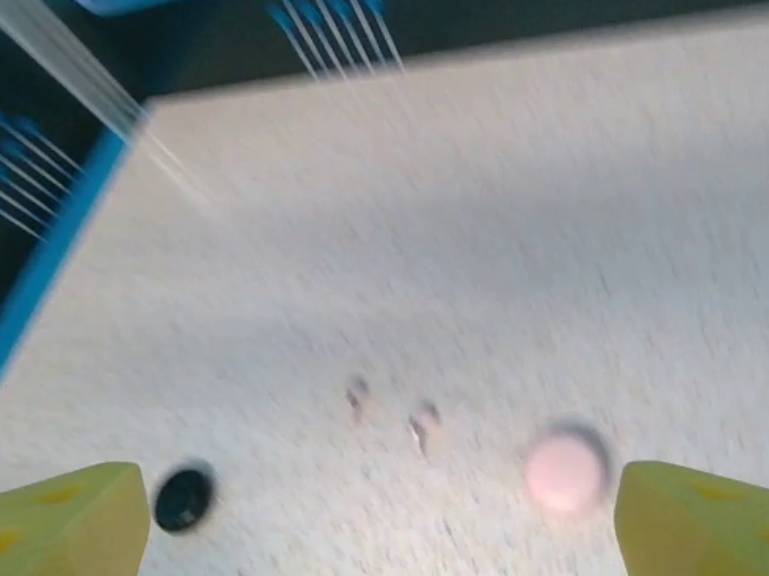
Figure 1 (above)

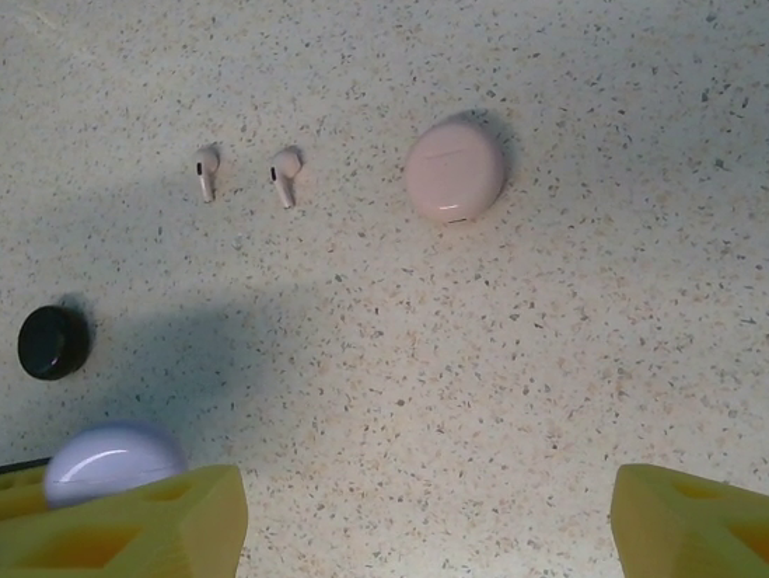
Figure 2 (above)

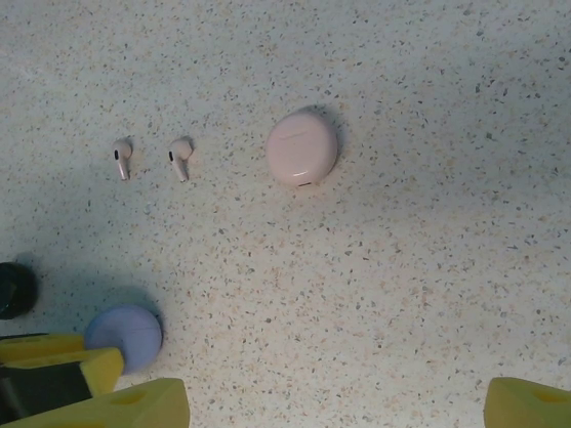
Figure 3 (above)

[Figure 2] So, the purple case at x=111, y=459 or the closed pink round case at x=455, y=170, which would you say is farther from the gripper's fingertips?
closed pink round case

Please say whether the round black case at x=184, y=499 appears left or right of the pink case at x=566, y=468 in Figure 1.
left

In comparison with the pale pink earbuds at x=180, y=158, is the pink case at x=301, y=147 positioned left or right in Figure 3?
right

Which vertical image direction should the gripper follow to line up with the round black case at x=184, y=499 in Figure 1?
down

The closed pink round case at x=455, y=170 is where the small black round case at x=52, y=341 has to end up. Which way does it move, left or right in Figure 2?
right

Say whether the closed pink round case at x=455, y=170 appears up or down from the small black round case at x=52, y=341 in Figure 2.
up

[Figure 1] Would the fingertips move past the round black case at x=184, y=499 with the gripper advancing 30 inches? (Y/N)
Y

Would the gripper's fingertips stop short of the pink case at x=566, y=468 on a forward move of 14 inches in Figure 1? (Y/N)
N

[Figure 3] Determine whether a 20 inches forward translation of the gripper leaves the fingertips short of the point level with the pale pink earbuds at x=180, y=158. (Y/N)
N

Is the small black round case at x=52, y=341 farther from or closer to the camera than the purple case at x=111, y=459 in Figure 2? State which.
farther

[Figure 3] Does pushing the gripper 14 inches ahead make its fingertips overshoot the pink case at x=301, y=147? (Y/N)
Y

